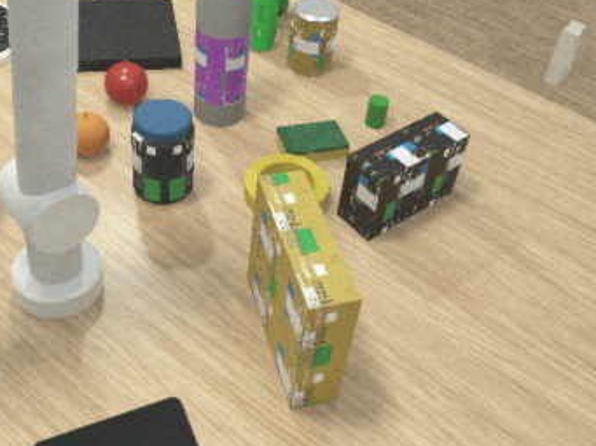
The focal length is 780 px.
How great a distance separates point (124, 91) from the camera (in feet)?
3.58

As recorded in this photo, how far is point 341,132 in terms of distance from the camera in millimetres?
1101

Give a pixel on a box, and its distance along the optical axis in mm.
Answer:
(126, 34), 1219 mm

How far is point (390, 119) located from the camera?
1.17 meters

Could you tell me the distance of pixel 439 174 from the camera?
1.01 metres

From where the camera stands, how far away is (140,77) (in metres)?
1.10

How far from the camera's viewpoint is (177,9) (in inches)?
52.43

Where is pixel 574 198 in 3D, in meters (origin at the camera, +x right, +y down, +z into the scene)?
(0.386, -0.035, 1.092)

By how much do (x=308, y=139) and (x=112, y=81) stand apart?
0.29 metres

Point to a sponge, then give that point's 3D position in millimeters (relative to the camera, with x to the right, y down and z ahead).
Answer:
(313, 140), at (22, -115, 1081)

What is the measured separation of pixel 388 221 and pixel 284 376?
27.0 centimetres

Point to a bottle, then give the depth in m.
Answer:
[222,34], 1.004 m

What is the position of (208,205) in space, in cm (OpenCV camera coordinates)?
(-11.5, -2.3, 100.5)

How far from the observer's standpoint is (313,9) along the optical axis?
45.95 inches

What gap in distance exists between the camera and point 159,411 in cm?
78.7

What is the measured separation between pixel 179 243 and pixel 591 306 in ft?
1.66
